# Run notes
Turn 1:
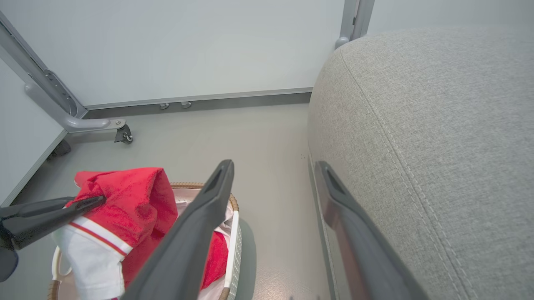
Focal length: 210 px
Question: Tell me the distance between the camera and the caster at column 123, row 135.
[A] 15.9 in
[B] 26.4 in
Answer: B

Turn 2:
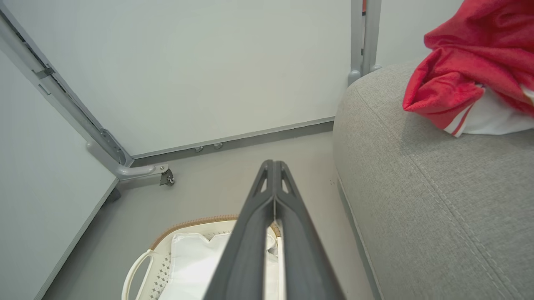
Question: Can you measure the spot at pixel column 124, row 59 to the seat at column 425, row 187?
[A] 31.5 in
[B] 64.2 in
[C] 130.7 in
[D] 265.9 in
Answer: A

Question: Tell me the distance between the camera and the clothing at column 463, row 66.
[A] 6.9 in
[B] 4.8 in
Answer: A

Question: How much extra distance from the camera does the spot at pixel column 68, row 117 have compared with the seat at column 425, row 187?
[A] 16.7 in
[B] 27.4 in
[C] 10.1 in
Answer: A

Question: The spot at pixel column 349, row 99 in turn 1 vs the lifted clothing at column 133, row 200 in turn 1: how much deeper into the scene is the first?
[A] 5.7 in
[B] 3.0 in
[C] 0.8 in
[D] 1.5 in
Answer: D

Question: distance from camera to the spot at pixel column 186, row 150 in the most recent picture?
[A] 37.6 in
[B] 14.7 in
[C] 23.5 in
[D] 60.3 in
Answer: A

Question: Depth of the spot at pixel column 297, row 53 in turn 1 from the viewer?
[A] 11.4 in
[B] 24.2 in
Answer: B

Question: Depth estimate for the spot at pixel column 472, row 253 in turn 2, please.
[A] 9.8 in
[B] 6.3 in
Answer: B

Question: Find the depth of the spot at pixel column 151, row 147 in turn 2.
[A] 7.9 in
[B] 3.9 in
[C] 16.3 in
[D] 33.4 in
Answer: D

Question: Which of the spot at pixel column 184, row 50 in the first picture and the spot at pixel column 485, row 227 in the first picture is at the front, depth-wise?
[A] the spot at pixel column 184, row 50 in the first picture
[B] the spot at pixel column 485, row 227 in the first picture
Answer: B

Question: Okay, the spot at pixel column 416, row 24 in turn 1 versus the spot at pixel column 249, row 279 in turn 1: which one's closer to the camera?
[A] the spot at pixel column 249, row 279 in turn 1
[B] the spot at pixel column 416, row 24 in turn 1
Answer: A

